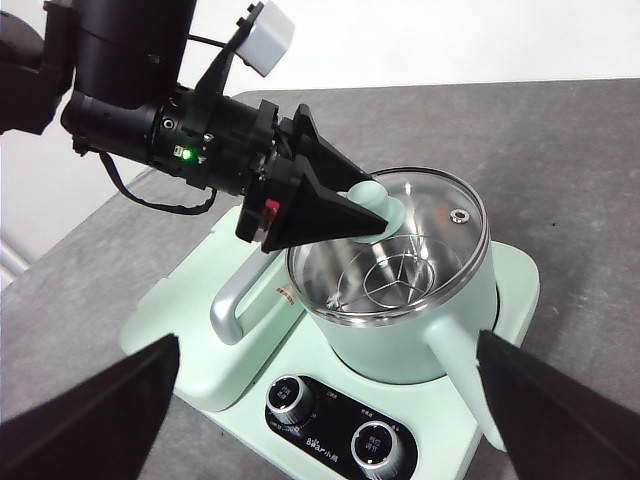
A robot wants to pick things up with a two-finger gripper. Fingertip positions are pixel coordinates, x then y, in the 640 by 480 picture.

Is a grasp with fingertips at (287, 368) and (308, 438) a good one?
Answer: Yes

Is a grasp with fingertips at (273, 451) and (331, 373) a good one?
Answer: No

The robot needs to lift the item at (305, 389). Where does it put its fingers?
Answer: [[265, 390], [319, 424]]

